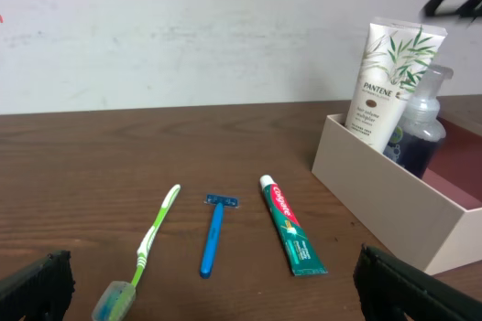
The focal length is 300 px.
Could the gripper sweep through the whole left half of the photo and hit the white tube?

No.

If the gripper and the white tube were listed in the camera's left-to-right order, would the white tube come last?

Yes.

